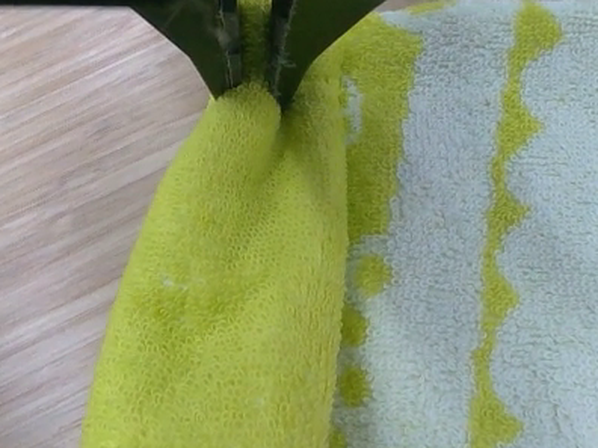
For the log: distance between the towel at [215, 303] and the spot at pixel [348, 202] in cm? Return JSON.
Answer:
{"result_cm": 3.8}
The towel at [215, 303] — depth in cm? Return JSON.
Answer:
{"result_cm": 11.3}
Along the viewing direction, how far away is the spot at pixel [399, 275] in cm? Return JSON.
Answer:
{"result_cm": 12.7}
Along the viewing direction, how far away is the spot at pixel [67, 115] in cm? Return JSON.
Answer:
{"result_cm": 15.9}
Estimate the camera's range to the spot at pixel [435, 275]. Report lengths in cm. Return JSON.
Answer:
{"result_cm": 12.6}
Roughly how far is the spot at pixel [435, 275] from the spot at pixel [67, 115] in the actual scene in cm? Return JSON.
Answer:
{"result_cm": 10.6}
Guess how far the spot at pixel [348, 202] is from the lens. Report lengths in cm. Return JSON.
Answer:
{"result_cm": 13.2}
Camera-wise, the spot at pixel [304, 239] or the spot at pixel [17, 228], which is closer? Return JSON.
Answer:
{"result": "spot at pixel [304, 239]"}
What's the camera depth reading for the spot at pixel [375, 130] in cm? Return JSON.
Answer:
{"result_cm": 13.7}
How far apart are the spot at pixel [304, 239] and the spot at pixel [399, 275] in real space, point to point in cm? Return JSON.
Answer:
{"result_cm": 2.2}
